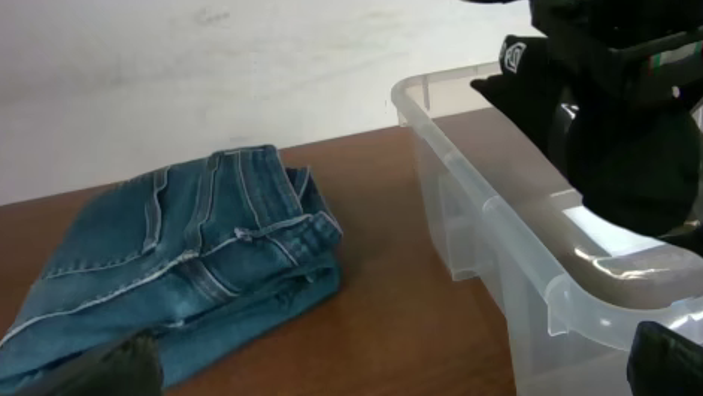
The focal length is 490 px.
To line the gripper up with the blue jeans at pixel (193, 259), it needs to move 13.2 centimeters left.
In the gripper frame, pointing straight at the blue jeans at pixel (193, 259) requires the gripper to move down.
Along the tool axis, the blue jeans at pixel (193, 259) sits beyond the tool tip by 18.6 centimeters.
